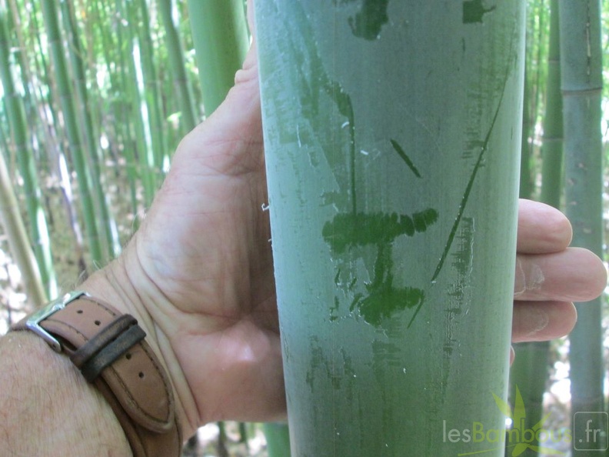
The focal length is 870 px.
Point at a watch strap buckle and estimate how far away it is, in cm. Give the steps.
Location: (48, 313)
Edge pixels: (38, 335), (72, 291)
Size in pixels = √((72 − 38)² + (335 − 291)²) = 56 px
True size ≈ 2.2 cm
Distance = focal length × true size / size in pixels = 870 × 2.2 / 56 = 34.2 cm
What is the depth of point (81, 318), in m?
0.334
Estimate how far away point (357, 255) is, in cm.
23.8
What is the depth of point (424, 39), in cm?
22.5
